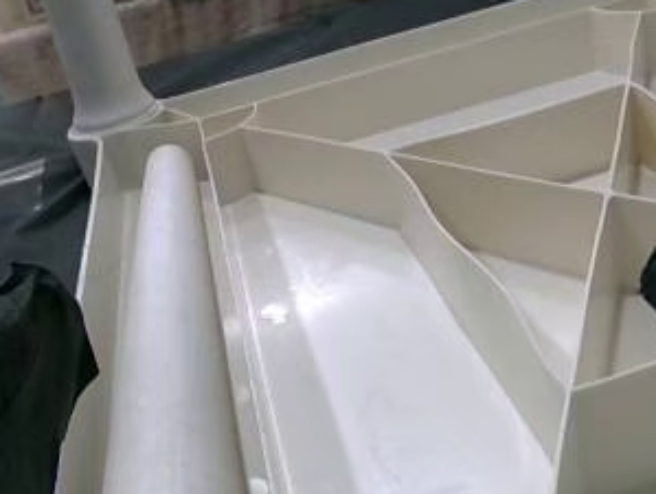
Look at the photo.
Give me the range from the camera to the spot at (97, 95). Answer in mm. 474mm
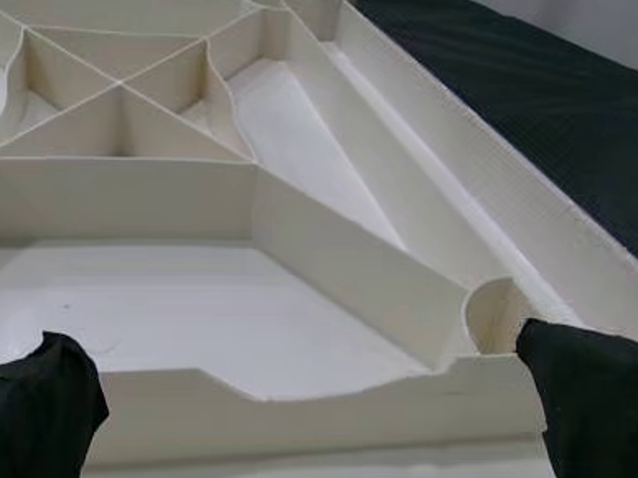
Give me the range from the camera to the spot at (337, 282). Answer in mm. 216mm
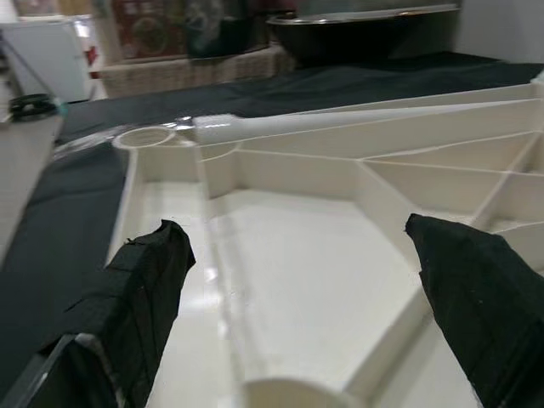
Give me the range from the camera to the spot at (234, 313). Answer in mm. 185mm
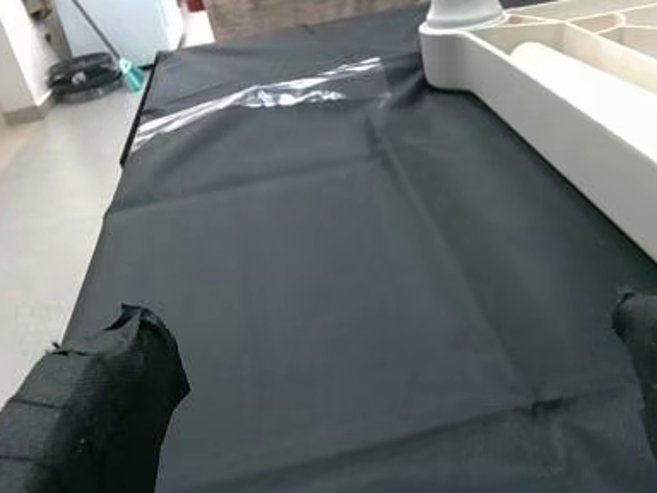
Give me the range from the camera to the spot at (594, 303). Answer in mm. 221mm
